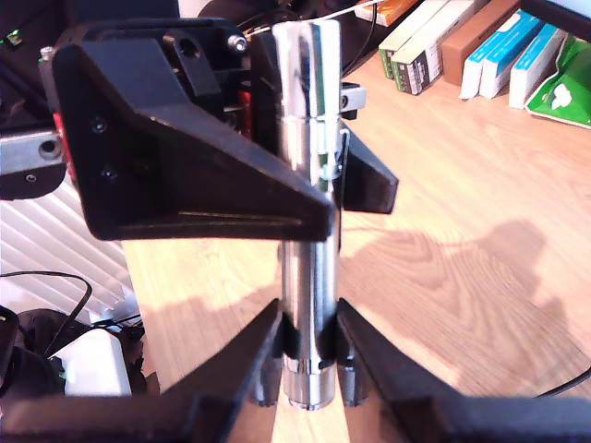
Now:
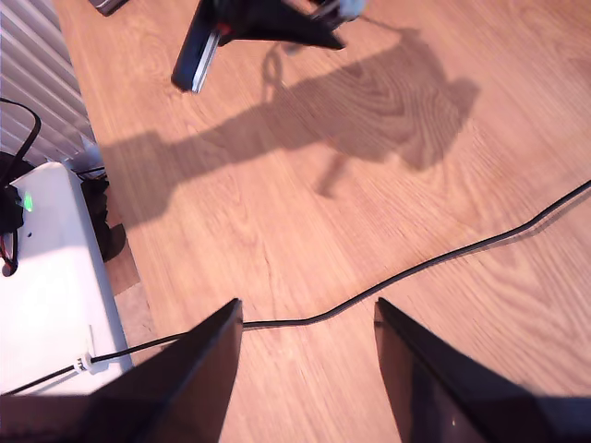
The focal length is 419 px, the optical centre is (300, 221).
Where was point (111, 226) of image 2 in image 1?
[146, 375]
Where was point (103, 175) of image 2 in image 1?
[140, 322]
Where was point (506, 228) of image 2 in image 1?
[565, 378]
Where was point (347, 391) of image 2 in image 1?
out of view
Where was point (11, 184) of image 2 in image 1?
[55, 354]
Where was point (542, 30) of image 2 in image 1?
[553, 171]
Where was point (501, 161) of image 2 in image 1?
[543, 303]
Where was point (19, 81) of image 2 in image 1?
[69, 243]
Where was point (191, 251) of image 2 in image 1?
hidden
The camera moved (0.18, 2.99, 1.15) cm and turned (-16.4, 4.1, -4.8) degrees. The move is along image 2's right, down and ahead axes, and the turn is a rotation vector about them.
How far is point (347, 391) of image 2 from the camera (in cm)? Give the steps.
In image 1: out of view, so can't triangulate
Depth by eye ≈ 31.9 cm
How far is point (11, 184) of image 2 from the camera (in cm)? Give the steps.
In image 1: (55, 354)
Lens distortion: small
Without the rotation = (55, 354) rotated by (16.4, -4.1, 4.8) degrees = (19, 211)
Shift in y = 211 - 184 = 27 px
Pixels from centre = 211 - 221 = -10 px
Depth = (focal length * move down - pixels from centre * move ahead) / shift = (419 * 2.99 - (-10) * 1.15) / 27 = (1252.81 - (-11.5)) / 27 = 1264.31 / 27 = 46.8 cm
